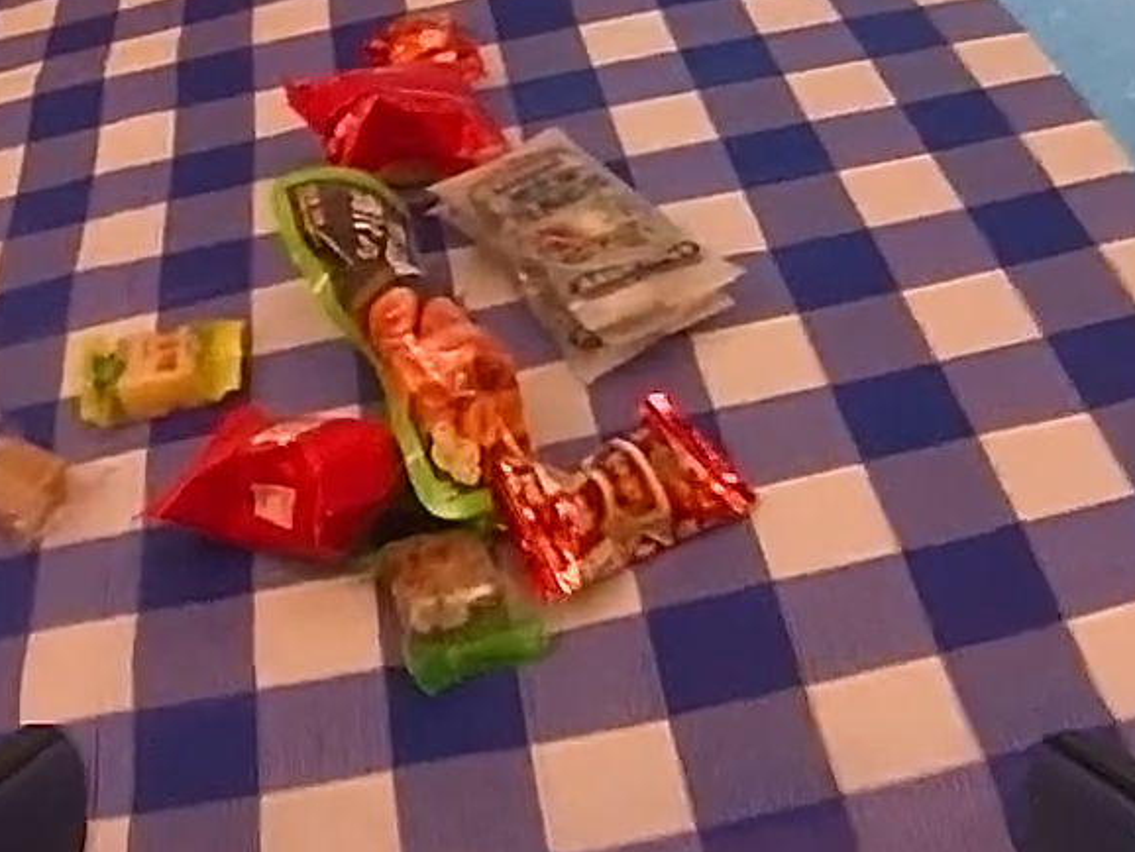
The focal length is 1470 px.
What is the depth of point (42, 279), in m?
0.428
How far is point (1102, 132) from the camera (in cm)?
40.8
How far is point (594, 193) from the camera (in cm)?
38.5
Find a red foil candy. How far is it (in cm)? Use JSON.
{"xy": [582, 525], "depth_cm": 31.1}
